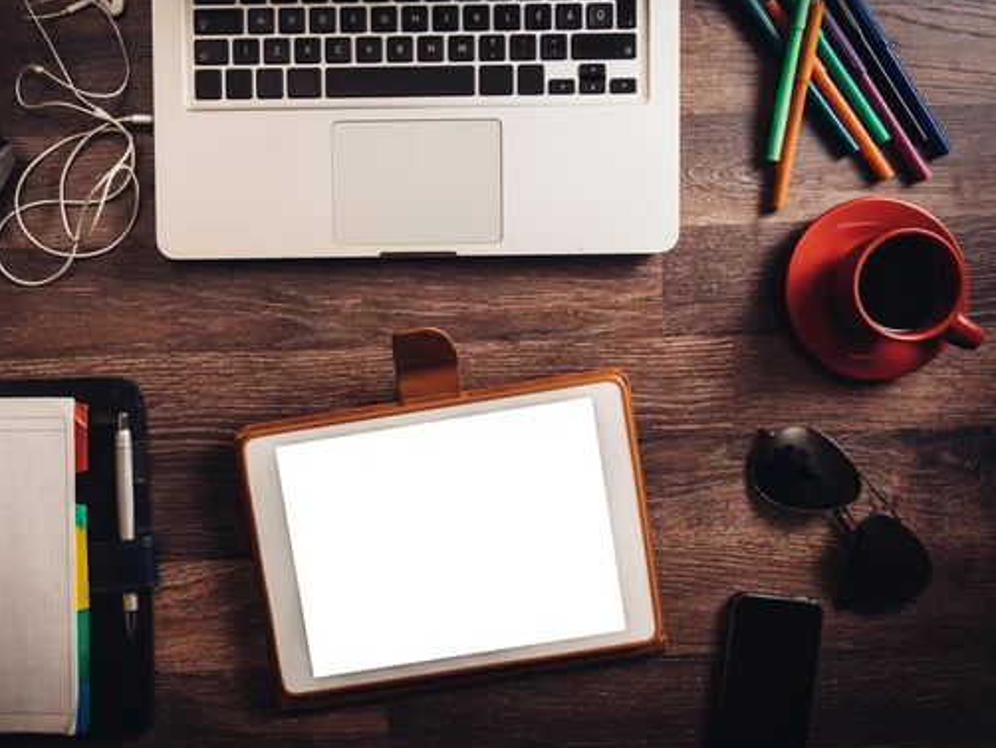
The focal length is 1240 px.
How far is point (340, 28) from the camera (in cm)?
74.7
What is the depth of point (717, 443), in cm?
78.9
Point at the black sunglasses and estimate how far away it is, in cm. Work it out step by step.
Position in the image: (832, 493)
Endpoints: (764, 429), (915, 596)
Apparent span = √((915 - 764)² + (596 - 429)²) = 225 px
Actual span ≈ 14.1 cm
Distance from the camera = focal length × actual span / apparent span = 1240 × 14.1 / 225 = 77.7 cm
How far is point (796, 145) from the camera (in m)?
0.781
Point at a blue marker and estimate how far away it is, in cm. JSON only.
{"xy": [891, 64], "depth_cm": 77.1}
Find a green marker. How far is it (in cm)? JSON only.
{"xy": [792, 54], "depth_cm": 76.5}
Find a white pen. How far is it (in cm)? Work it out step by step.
Position in the image: (125, 510)
Endpoints: (122, 413), (131, 639)
Apparent span = √((131 - 122)² + (639 - 413)²) = 226 px
Actual span ≈ 14.0 cm
Distance from the camera = focal length × actual span / apparent span = 1240 × 14.0 / 226 = 76.8 cm
